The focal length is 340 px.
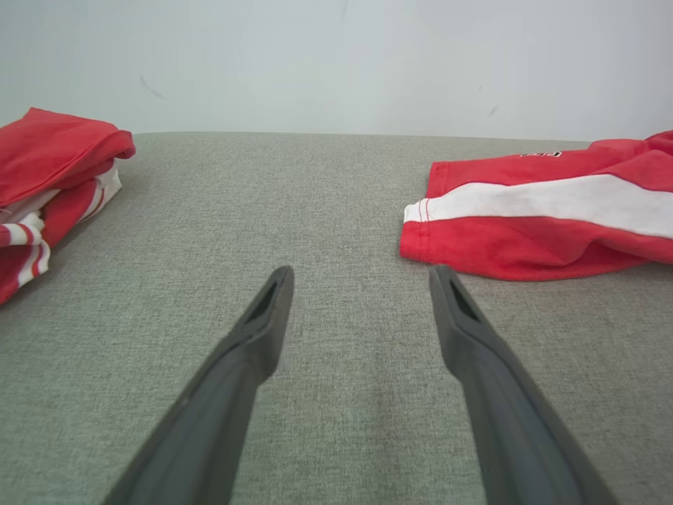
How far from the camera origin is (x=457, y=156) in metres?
0.355

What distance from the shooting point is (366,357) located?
0.168 metres

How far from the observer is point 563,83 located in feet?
1.821

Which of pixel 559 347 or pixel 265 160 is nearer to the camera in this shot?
pixel 559 347

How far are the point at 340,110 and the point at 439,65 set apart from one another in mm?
175

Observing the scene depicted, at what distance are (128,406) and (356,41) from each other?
1.830 ft

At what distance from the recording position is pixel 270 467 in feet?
0.445

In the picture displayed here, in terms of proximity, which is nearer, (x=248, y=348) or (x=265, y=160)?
(x=248, y=348)

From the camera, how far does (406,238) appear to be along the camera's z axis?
0.703ft

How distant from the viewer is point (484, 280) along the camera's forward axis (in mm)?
204

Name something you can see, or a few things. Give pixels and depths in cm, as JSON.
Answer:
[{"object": "shorts", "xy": [1, 182], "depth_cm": 20.7}]

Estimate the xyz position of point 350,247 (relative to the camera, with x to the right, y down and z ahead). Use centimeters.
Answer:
(0.9, -0.3, 22.7)

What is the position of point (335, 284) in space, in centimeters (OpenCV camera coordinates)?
(0.0, 1.9, 20.2)

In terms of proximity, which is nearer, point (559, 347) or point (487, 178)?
point (559, 347)

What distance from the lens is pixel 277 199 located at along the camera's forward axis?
0.274 m

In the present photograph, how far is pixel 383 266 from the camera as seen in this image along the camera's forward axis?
21.3 centimetres

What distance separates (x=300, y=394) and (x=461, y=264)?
0.120 metres

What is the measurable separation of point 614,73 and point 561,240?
0.574m
